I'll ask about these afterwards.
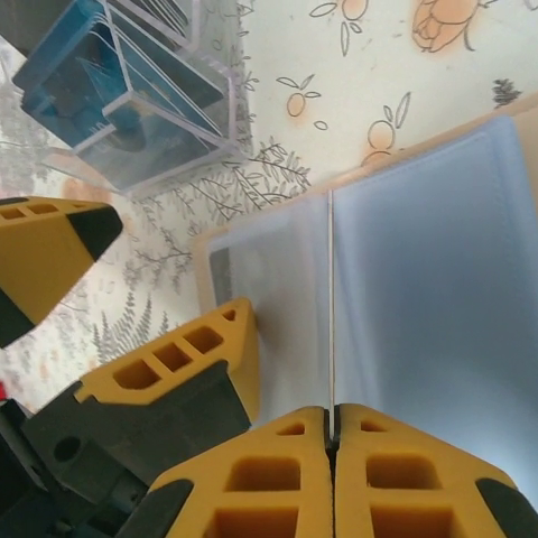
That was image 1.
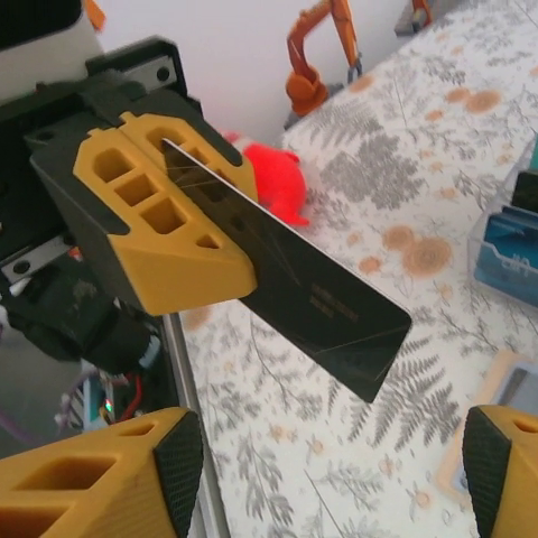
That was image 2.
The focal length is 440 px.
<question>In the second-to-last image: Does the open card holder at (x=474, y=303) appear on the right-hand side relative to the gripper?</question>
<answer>Yes.</answer>
